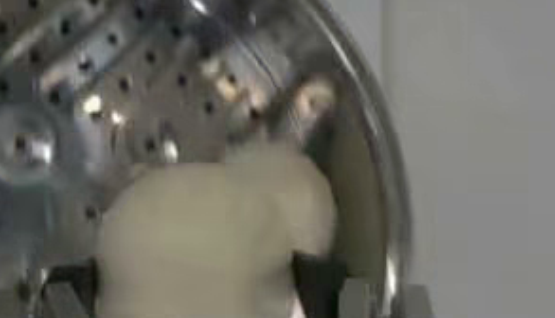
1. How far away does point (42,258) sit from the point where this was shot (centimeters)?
Its depth is about 29.7 cm.
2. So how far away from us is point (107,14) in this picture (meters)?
That's 0.334 m.
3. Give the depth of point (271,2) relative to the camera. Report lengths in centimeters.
It's about 34.1 cm away.
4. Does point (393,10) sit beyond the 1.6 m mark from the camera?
nope
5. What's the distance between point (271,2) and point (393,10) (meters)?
roughly 0.356 m
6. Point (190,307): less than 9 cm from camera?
nope
